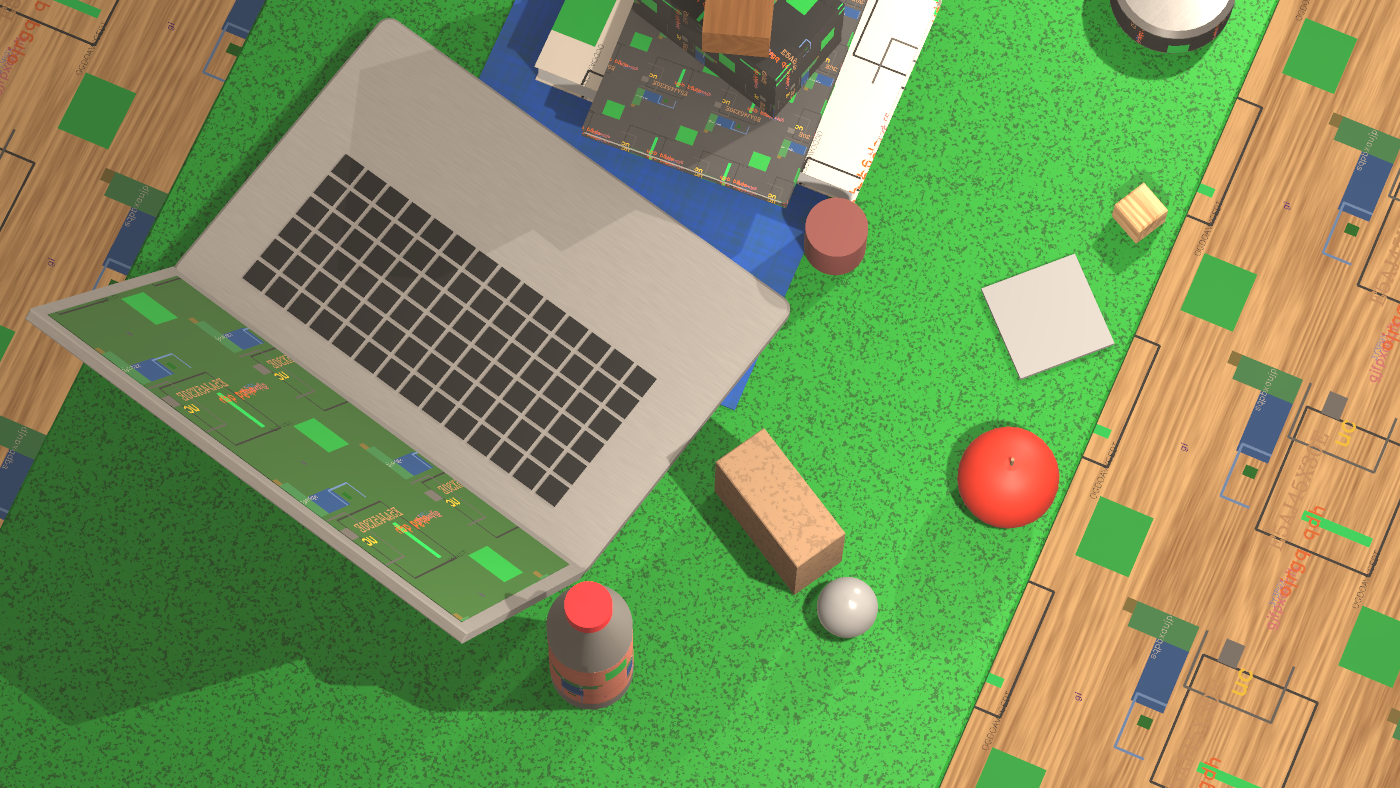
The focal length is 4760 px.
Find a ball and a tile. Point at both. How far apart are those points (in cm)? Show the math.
Ball: pixel (847, 607), depth: about 308.5 cm
Tile: pixel (1047, 316), depth: about 318.4 cm
Gap across the image: about 23.4 cm
Depth gap = 318.4 - 308.5 = 9.9 cm
Distance = sqrt(gap across the image^2 + depth gap^2) = sqrt(23.4^2 + 9.9^2) = 25.4 cm
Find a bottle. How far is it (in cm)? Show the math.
Pixel: (590, 645)
Edge pixels: (548, 648), (632, 642)
Span in pixels = sqrt((632 - 548)^2 + (648 - 642)^2) = 84 px
Physical span: about 5.3 cm
Depth = focal length * physical span / span in pixels = 4760 * 5.3 / 84 = 300.3 cm
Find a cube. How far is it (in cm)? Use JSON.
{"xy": [1139, 213], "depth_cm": 318.3}
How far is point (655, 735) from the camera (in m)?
3.098
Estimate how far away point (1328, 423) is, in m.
3.963
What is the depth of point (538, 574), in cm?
306.6
